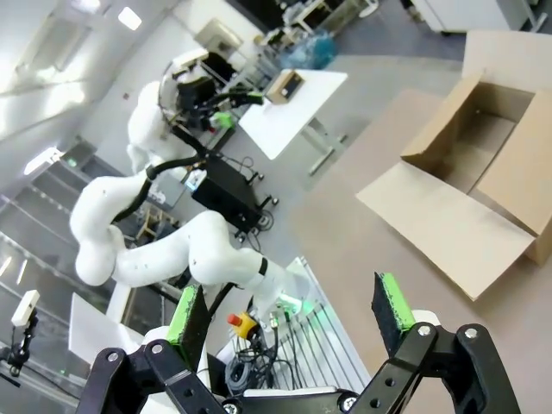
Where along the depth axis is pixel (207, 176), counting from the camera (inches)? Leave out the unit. 98.4
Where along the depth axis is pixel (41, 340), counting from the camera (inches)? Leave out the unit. 90.5
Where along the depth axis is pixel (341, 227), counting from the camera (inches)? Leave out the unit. 31.8
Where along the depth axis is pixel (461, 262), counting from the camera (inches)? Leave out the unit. 15.2
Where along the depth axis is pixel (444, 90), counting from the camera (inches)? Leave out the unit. 80.6
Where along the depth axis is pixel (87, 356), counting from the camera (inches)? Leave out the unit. 27.6
